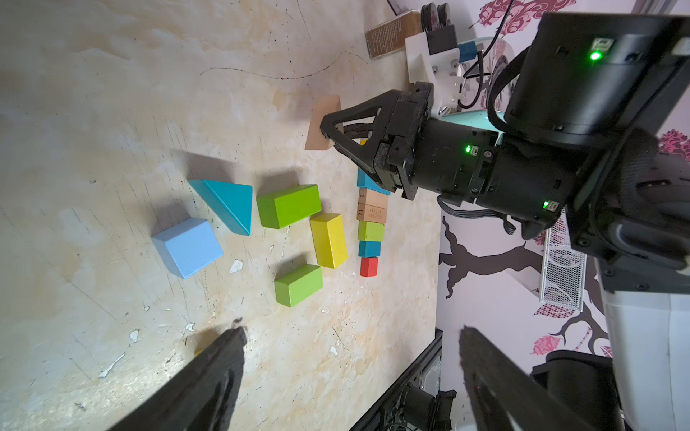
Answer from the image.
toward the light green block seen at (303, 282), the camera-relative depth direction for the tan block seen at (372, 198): closer
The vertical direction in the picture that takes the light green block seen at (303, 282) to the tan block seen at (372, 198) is up.
